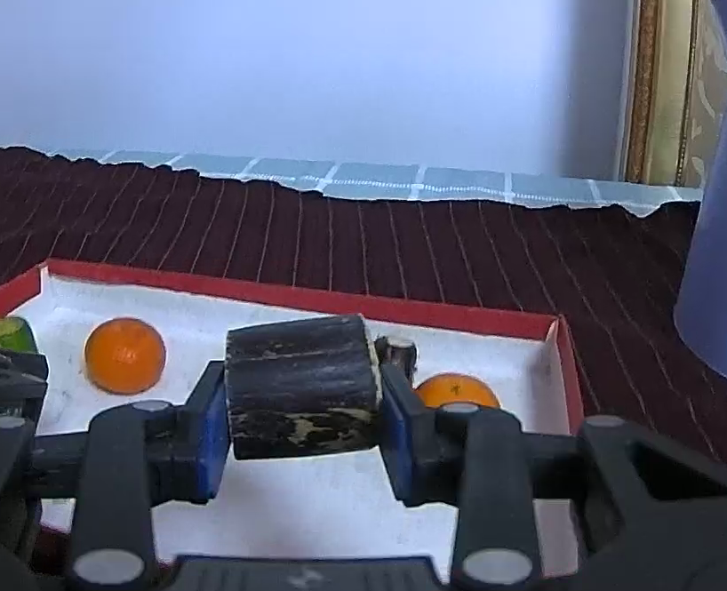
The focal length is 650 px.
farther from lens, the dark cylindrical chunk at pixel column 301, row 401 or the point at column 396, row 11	point at column 396, row 11
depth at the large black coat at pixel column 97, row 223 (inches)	not visible
